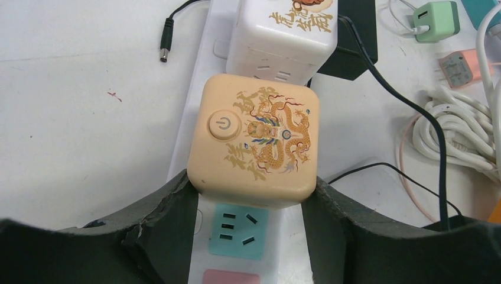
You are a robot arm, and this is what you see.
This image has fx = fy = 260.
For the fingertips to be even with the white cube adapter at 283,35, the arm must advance 5.4 centimeters.
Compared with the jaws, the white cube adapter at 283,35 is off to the right.
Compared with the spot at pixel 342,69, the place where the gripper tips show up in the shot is lower.
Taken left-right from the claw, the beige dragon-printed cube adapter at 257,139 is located 0.3 centimeters to the right.
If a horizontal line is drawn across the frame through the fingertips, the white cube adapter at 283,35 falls above it.
